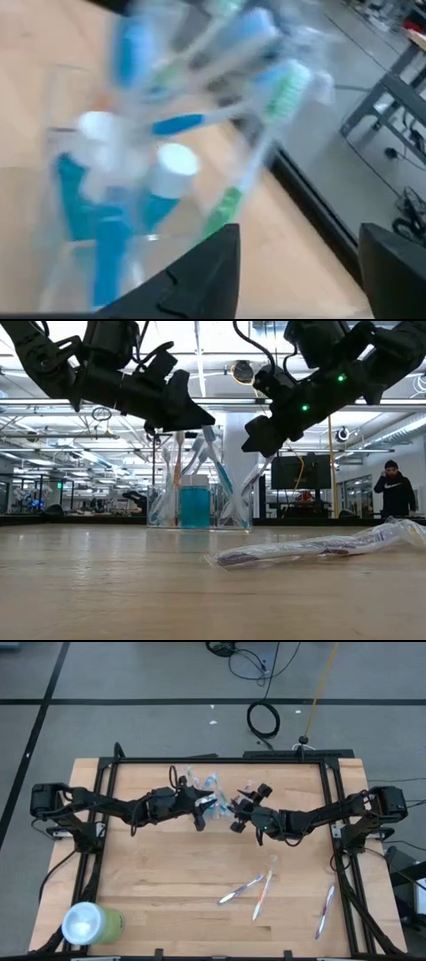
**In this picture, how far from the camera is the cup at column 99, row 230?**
~6.1 inches

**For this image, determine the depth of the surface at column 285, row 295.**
~11.2 inches

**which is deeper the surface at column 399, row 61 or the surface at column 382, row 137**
The surface at column 382, row 137

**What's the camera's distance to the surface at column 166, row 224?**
~11.4 inches

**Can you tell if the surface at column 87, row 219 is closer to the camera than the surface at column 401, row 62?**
Yes

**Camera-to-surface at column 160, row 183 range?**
~7.2 inches

